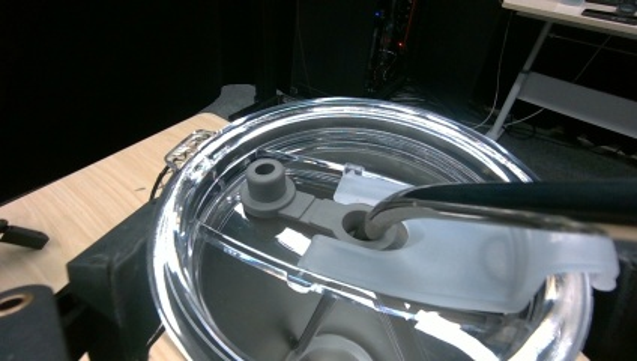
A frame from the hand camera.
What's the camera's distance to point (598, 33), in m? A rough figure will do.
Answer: Approximately 1.5 m
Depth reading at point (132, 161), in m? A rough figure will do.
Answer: Approximately 0.5 m
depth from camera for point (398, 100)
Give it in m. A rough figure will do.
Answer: Approximately 2.0 m
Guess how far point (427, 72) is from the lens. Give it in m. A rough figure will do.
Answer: Approximately 2.0 m
